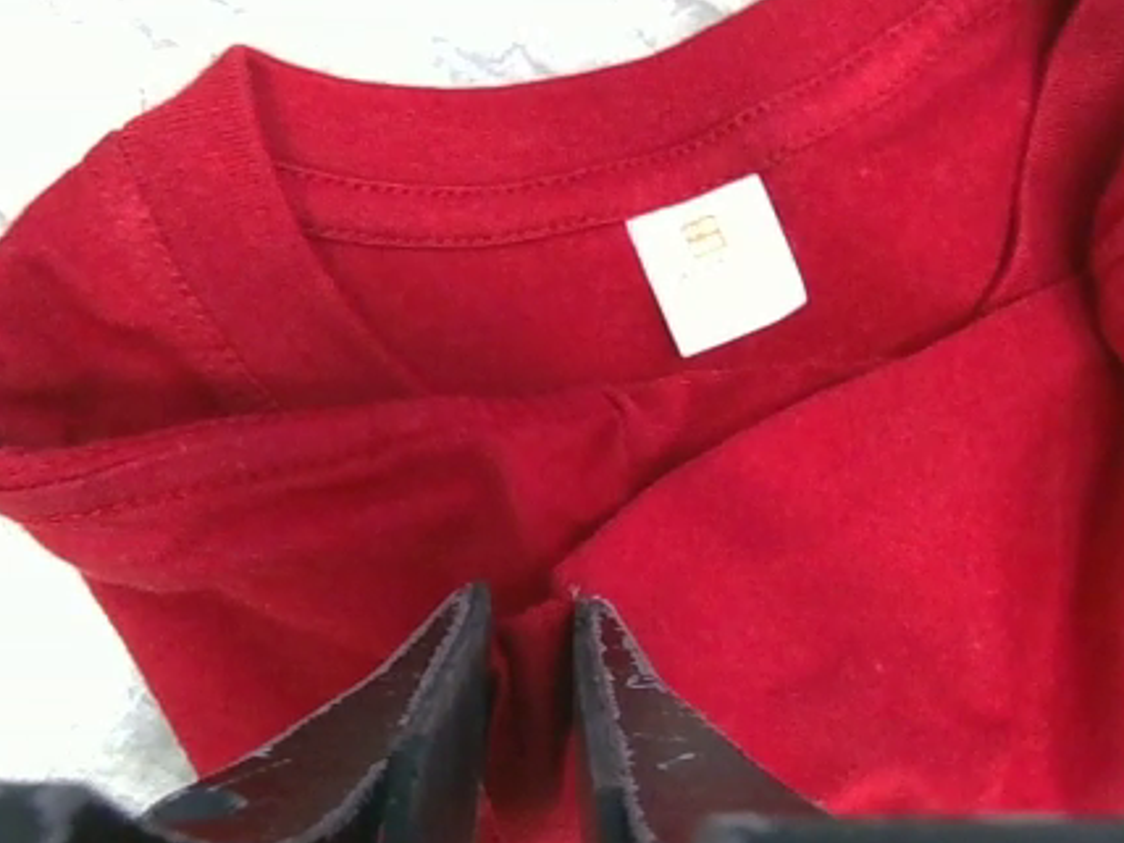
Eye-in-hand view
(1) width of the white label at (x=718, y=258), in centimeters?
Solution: 2.5 centimeters
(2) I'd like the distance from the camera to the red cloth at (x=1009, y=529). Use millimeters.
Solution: 186 millimeters
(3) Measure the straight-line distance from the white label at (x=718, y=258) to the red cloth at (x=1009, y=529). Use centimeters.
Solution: 7.3 centimeters
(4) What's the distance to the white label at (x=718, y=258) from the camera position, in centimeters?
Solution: 17.3 centimeters
